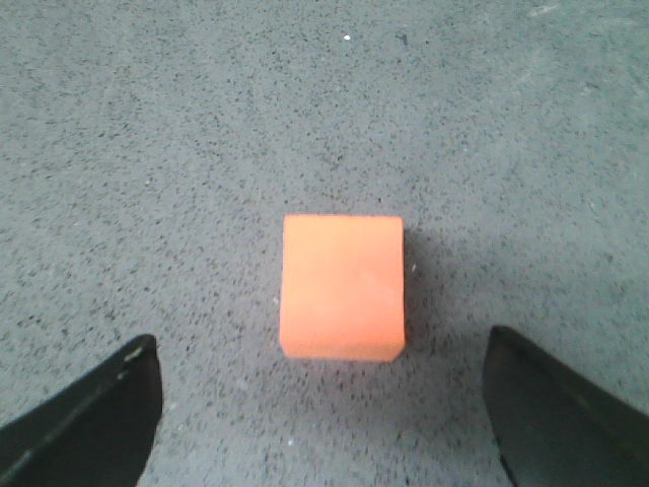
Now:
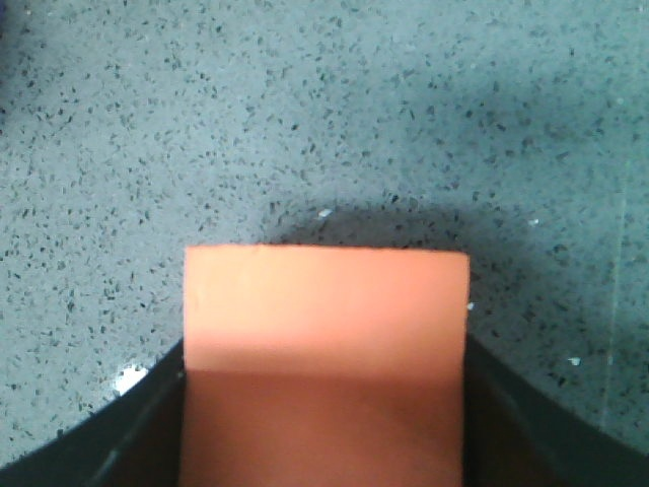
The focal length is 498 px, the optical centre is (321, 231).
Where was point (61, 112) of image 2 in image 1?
out of view
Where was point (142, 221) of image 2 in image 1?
out of view
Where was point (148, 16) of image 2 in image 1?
out of view
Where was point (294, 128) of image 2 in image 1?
out of view
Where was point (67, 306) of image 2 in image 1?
out of view
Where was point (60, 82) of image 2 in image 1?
out of view
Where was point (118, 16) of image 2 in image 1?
out of view
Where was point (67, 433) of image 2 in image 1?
on the gripper
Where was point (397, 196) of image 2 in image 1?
out of view
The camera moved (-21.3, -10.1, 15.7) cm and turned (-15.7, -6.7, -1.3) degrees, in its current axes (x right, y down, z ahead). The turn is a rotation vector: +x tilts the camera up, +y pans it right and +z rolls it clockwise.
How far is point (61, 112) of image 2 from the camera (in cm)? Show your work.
Same point in image 1: out of view, so can't triangulate
Depth by eye ≈ 18.3 cm
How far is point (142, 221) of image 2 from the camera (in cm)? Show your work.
Same point in image 1: out of view, so can't triangulate
Depth by eye ≈ 17.5 cm
